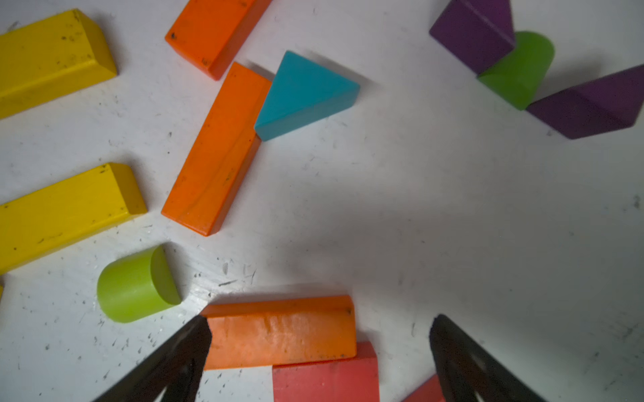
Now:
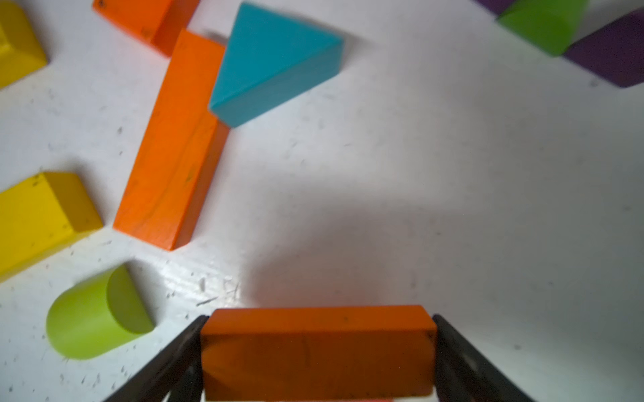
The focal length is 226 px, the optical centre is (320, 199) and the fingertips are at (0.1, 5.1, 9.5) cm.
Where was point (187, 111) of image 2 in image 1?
[232, 126]
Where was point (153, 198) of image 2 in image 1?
[197, 192]
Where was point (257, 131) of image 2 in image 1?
[283, 145]
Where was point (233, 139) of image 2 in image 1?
[263, 150]
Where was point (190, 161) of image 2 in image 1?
[230, 165]
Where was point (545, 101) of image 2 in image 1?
[512, 143]
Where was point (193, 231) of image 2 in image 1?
[222, 222]
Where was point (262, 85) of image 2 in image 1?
[296, 113]
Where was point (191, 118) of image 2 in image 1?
[235, 132]
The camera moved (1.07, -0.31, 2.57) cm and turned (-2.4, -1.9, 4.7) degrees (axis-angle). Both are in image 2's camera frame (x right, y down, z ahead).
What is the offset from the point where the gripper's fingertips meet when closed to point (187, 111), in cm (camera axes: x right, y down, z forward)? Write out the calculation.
Same point in image 1: (232, 126)
Lens distortion: small
Corrected for the turn = (232, 126) rotated by (2.4, 1.9, -4.7) degrees = (233, 124)
Disparity in x = 233 - 187 = 46 px
Pixels from centre = 233 - 320 = -87 px
Depth = (focal length * move right - pixels from centre * move ahead) / disparity = (226 * 1.07 - (-87) * 2.57) / 46 = (241.82 - (-223.59)) / 46 = 465.41 / 46 = 10.1 cm
Right of the camera: about -5.9 cm
Down from the camera: about -3.7 cm
From the fingertips = (right, down, depth) - fingertips = (-5.9, -3.7, 10.1) - (0.1, 5.1, 9.5) = (-6.0, -8.8, 0.6) cm
Between the fingers? no
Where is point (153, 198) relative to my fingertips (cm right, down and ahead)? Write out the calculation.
Same point in image 1: (197, 192)
Lens distortion: small
Corrected for the turn = (197, 192) rotated by (2.4, 1.9, -4.7) degrees = (206, 192)
Disparity in x = 206 - 153 = 53 px
Pixels from centre = 206 - 320 = -114 px
Depth = (focal length * move right - pixels from centre * move ahead) / disparity = (226 * 1.07 - (-114) * 2.57) / 53 = (241.82 - (-292.98)) / 53 = 534.8 / 53 = 10.1 cm
Right of the camera = (x - centre x) * depth / focal length = (153 - 320) * 10.1 / 226 = -7.5 cm
Down from the camera = (y - centre y) * depth / focal length = (198 - 199) * 10.1 / 226 = 0.0 cm
From the fingertips = (right, down, depth) - fingertips = (-7.5, 0.0, 10.1) - (0.1, 5.1, 9.5) = (-7.6, -5.1, 0.6) cm
Between the fingers? no
